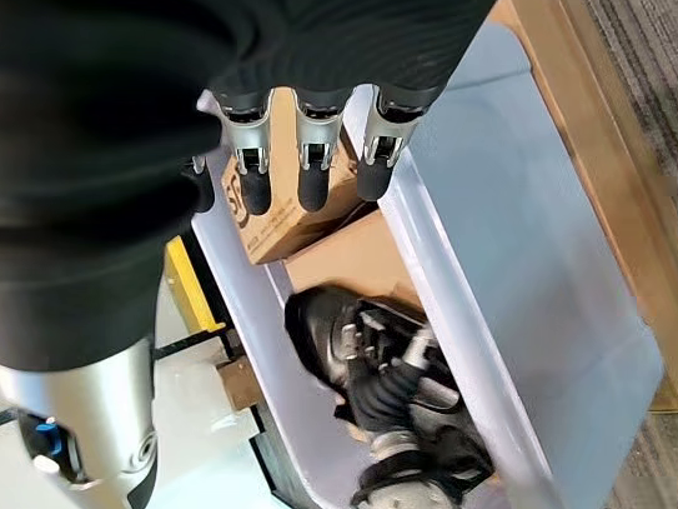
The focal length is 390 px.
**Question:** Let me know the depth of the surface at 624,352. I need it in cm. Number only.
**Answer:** 35.2

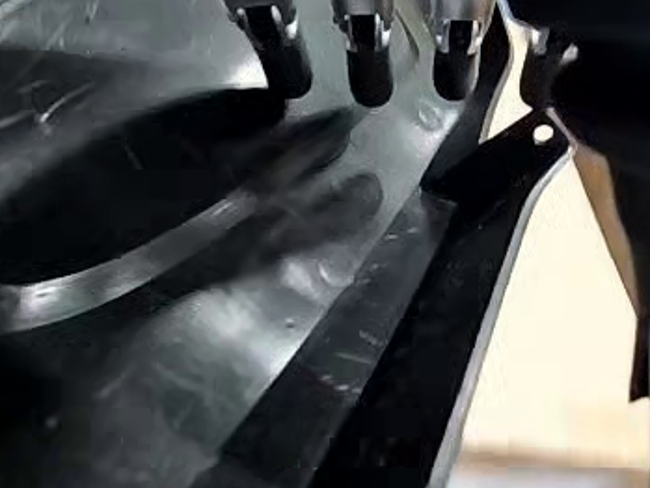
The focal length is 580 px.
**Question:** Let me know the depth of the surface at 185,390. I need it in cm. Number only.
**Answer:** 11.9

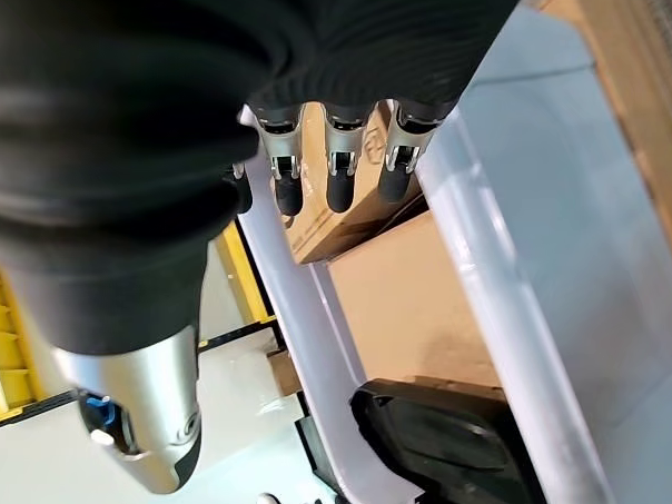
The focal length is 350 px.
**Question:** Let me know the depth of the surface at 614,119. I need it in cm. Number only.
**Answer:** 31.0

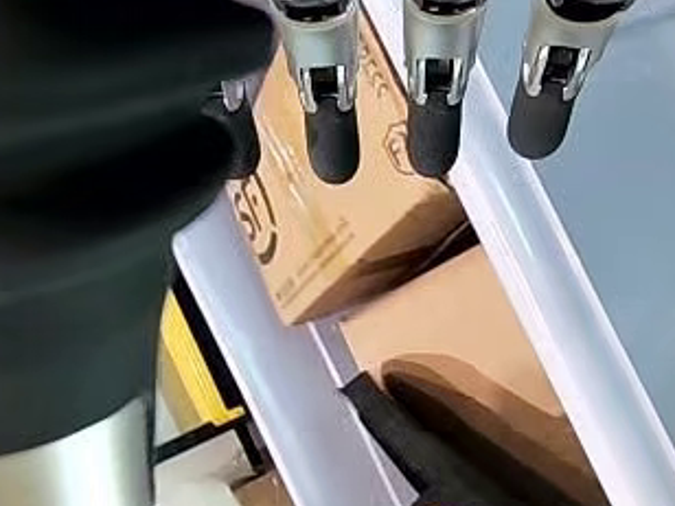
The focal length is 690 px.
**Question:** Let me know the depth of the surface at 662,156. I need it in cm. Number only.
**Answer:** 28.7

